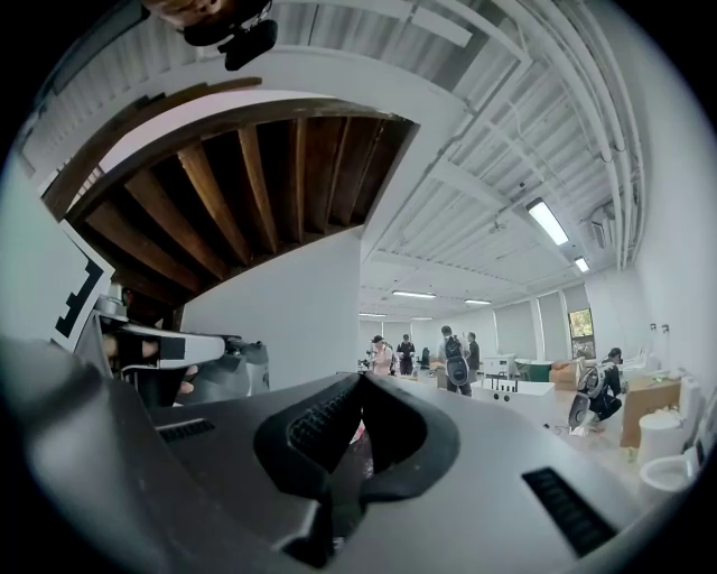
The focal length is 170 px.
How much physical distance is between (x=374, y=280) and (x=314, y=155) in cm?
328.0

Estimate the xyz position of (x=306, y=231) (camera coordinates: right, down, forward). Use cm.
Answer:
(-61.7, -62.0, 178.1)

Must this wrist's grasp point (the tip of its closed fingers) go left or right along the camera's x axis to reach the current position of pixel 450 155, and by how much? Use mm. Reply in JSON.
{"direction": "right", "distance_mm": 801}

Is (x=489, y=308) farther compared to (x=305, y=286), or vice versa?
(x=489, y=308)

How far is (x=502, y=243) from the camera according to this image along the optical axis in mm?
2315

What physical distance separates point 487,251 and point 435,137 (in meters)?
2.493

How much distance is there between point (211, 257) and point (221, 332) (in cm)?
72.9

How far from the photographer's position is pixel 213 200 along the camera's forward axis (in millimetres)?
752

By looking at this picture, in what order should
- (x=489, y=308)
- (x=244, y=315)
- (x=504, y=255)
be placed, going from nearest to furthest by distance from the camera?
(x=244, y=315), (x=504, y=255), (x=489, y=308)

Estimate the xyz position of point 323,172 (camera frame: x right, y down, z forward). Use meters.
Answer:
(-0.285, -0.848, 1.091)

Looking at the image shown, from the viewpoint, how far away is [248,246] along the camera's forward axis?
1.406 meters

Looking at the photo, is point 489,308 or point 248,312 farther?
point 489,308

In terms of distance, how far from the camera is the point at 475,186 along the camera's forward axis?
1299 millimetres

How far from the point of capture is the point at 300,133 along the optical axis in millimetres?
703

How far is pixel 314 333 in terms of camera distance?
1.677 meters

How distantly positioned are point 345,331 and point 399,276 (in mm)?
2304

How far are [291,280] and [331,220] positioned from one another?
2.649 feet

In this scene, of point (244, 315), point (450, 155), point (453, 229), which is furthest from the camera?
point (453, 229)

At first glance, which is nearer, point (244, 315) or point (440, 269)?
point (244, 315)

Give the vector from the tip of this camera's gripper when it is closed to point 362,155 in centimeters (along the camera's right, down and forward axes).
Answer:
(1.1, -104.7, 97.9)

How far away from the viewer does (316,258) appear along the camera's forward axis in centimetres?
182.7

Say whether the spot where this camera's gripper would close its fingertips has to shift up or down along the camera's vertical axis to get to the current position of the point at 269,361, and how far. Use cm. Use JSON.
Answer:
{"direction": "down", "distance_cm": 67.7}

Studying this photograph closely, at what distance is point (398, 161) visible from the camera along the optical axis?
1157 mm

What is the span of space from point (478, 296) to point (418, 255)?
3.465 m

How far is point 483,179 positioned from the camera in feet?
4.429

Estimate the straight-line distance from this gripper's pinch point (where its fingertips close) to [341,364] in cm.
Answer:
178.9

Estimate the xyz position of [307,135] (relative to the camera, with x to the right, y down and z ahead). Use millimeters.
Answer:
(-337, -942, 811)
